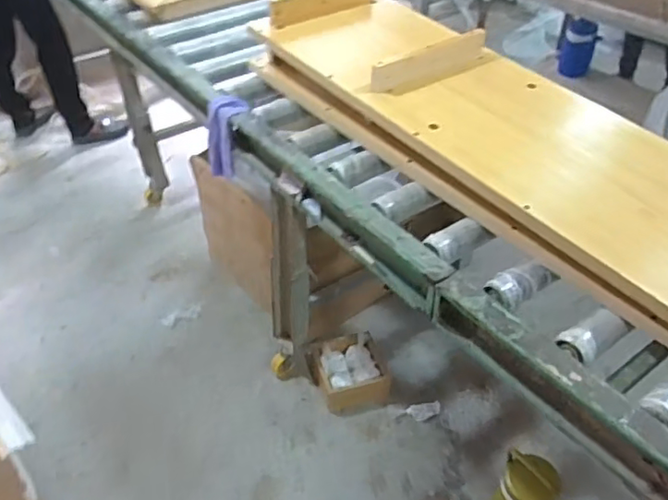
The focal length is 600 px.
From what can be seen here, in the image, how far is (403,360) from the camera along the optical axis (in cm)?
181.3

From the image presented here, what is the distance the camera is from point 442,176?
1.147m

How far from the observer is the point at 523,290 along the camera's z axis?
0.987m

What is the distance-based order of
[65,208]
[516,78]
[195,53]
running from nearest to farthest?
[516,78] → [195,53] → [65,208]

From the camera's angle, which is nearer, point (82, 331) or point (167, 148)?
point (82, 331)

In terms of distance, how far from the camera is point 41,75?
2.556m

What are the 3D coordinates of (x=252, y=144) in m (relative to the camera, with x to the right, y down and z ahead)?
(-0.184, -0.237, 1.386)

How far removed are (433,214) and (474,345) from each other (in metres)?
0.805

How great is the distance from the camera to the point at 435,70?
128.6 cm

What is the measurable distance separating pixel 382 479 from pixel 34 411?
1002 millimetres

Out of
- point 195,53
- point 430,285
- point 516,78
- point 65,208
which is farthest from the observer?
point 65,208

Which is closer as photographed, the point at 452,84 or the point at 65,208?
the point at 452,84

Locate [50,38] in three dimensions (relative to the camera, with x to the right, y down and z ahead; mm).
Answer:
(-1101, -816, 2417)

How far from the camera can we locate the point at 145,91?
210.3cm

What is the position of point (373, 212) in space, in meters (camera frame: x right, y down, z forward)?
(0.076, -0.068, 1.140)

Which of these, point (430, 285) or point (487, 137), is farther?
point (487, 137)

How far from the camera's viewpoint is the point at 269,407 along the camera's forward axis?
5.460 ft

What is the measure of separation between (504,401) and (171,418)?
930mm

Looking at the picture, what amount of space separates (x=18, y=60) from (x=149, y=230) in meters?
0.965

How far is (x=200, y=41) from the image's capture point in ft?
5.702

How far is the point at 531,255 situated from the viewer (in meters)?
1.020

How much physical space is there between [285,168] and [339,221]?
0.615ft

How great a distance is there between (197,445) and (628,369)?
112.2 centimetres
